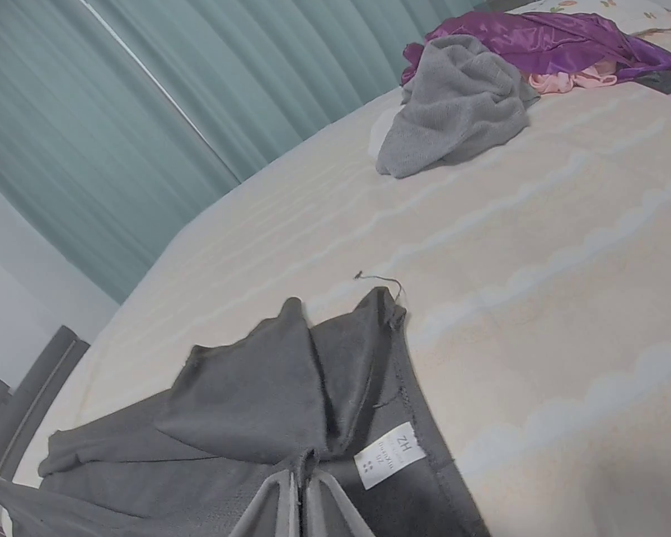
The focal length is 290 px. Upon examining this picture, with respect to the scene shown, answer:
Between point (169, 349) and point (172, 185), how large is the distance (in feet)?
5.262

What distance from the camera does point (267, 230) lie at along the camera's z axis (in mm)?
467

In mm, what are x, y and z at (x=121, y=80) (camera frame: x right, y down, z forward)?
(-1109, -1105, 1239)

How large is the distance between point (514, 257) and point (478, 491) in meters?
0.135

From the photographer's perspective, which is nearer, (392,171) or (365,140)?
(392,171)

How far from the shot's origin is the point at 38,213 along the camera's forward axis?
1.592 meters

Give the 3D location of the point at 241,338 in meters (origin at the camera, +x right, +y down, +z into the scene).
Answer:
(-0.089, 0.065, 0.260)

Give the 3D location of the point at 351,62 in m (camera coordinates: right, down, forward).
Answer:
(0.103, -1.000, 1.309)

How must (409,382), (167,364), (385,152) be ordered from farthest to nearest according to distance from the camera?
(385,152) > (167,364) > (409,382)

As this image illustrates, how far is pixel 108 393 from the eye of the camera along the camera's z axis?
34.5 cm

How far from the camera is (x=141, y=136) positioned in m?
1.433

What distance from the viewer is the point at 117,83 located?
1.244 m

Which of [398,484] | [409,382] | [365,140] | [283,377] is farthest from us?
[365,140]

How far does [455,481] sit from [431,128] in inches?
13.15

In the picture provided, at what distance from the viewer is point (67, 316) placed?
1.742 m

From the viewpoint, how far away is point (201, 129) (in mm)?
1437

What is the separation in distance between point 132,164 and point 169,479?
193.9cm

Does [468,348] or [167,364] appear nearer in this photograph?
[468,348]

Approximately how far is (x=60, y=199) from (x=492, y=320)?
101.19 inches

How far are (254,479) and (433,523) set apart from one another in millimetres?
96

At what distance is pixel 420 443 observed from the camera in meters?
0.113

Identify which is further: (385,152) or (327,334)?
(385,152)

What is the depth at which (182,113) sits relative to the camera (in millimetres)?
1382
